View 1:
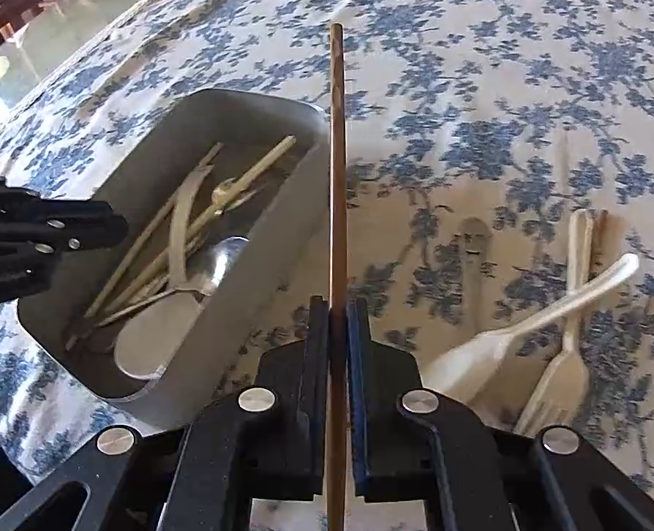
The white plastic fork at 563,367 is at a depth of 7.3 in.
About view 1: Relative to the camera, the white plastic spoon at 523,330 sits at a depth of 8.0 in.
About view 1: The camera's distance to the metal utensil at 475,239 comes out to 10.1 in.
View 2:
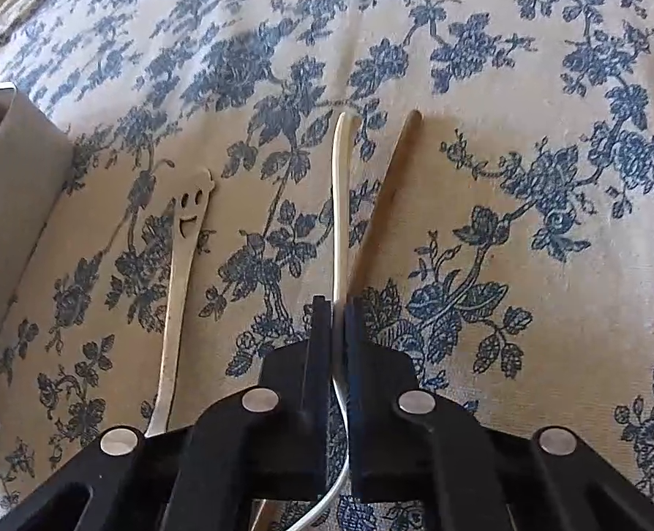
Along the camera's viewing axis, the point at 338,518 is 4.7 in out.
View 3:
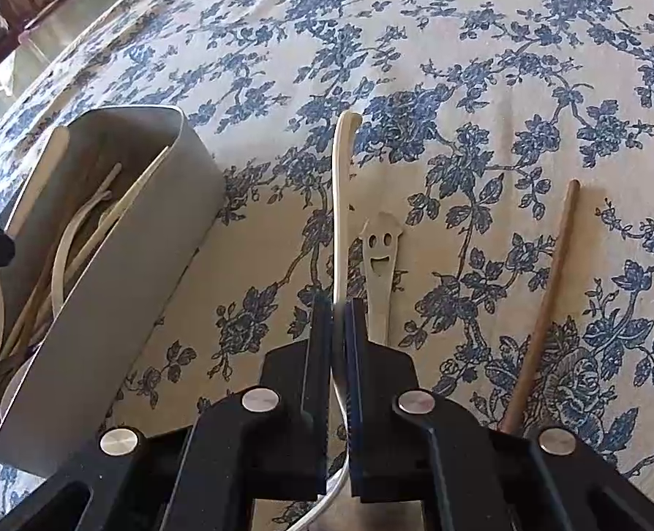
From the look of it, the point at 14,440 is 5.8 in from the camera.
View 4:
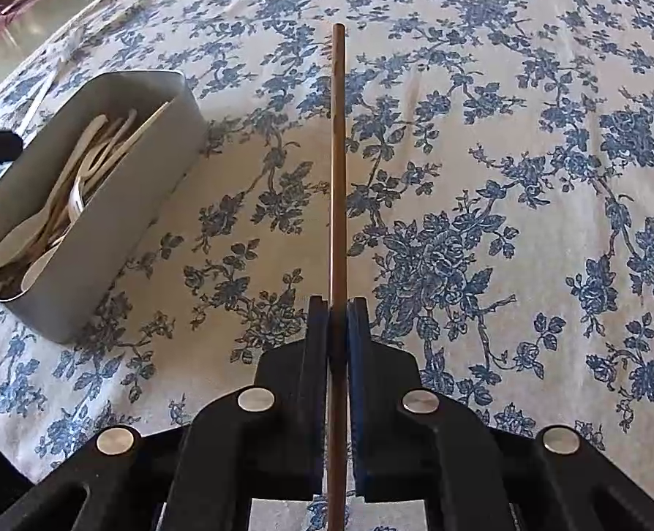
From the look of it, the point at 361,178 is 11.1 in from the camera.
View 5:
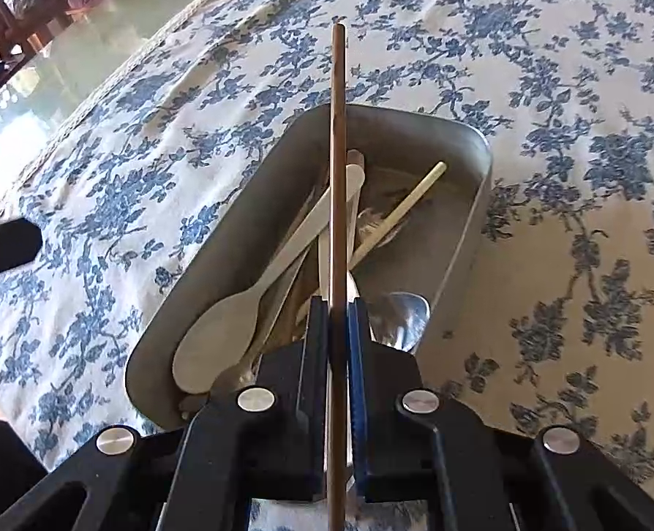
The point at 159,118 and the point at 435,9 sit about 11.8 in from each other.
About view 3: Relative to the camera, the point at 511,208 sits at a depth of 7.6 in.
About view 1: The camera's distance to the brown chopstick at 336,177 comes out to 5.9 in.
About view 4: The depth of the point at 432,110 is 12.1 in.
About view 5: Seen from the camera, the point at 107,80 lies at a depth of 19.1 in.
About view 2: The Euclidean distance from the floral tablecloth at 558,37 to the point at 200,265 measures 7.1 in.
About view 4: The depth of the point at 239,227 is 10.9 in.
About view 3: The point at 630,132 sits 7.5 in from the camera.
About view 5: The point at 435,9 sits 15.5 in from the camera.
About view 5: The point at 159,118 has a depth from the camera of 15.7 in.
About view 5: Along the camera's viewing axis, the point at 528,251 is 9.4 in out.
